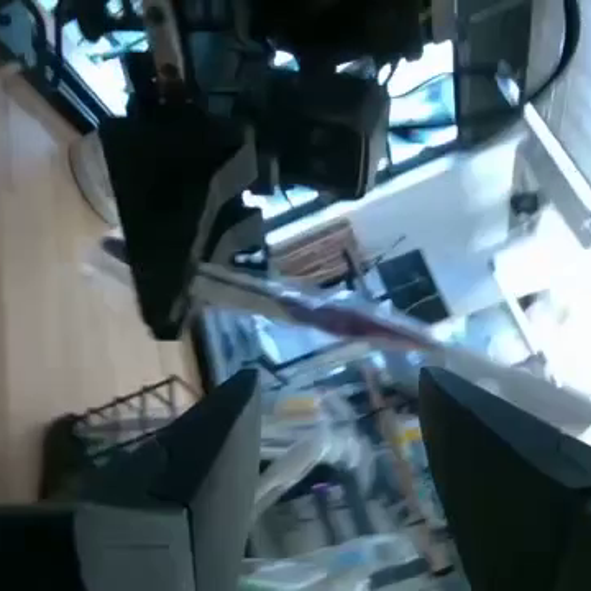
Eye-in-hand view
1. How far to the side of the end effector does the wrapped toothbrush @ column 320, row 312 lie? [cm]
Roughly 0.3cm left for the wrapped toothbrush @ column 320, row 312.
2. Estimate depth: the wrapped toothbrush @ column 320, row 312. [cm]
Estimated at 18.3cm.
